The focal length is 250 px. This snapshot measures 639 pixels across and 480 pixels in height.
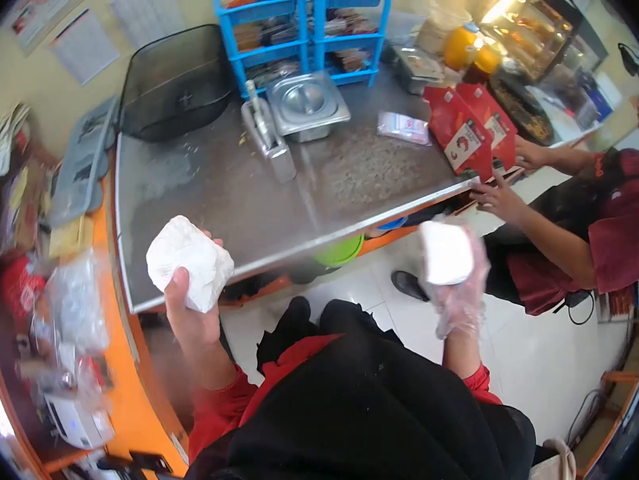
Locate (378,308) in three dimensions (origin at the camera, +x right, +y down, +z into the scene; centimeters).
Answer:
(31.9, 37.3, 128.1)

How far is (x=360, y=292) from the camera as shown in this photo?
1272 mm

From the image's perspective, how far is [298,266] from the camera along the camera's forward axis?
3.736 feet

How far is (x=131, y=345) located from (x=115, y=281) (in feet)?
0.62

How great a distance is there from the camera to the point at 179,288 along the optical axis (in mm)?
179

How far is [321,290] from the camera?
1280 mm

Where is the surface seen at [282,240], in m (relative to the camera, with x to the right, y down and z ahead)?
(-0.080, 0.000, 0.537)

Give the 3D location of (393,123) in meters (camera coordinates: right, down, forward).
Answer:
(0.200, -0.311, 0.592)

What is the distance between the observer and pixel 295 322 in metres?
1.05

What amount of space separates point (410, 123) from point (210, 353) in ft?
2.25

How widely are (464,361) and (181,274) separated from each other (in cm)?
37.4

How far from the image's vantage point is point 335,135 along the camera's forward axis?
60.6cm

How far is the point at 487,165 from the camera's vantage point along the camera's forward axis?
0.46 metres

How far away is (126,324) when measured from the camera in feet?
1.59

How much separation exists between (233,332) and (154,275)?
1142 millimetres

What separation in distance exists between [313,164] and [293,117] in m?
0.13

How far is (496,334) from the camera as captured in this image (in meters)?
1.14
